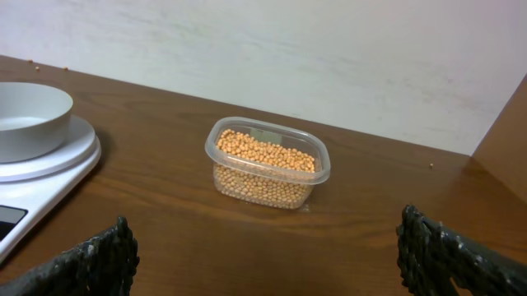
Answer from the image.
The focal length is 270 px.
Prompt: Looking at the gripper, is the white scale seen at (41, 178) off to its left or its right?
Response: Left

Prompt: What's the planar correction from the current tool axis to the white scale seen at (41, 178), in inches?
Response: Left by 9.4 inches, down by 3.1 inches

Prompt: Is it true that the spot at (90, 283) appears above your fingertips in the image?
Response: No

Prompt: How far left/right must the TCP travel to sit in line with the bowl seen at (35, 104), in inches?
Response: Left by 11.1 inches

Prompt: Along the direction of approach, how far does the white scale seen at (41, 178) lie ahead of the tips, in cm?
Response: Roughly 17.2 centimeters

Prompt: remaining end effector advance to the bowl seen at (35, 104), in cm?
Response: Roughly 24.8 centimeters

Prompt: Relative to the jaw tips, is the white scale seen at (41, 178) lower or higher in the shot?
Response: Higher

